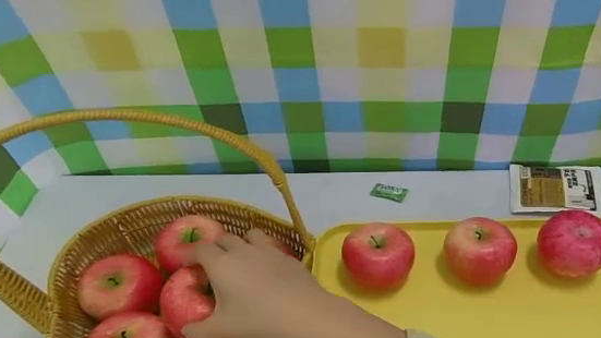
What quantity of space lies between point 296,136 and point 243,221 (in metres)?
0.179

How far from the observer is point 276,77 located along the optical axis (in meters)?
0.656

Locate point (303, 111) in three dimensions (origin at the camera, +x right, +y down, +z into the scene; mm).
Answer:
(5, -80, 689)

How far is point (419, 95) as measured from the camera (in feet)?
2.098

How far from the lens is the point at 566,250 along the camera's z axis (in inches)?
19.38

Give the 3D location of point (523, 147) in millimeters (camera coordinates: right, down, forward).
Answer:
(303, -35, 674)

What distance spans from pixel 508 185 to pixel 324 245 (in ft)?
0.918

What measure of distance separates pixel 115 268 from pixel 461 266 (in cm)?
36.0

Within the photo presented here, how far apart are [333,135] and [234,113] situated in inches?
5.22

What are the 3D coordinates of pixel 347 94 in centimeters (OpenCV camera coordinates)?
(6.0, -10.1, 65.8)

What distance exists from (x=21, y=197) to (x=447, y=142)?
57.1 cm

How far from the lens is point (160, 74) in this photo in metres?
0.680

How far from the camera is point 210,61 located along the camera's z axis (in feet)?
2.148

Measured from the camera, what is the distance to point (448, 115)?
26.04 inches

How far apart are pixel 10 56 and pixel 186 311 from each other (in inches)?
16.87

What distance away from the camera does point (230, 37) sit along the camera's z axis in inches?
24.74

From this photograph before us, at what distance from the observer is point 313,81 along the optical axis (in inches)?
25.63

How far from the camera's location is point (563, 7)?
529 mm
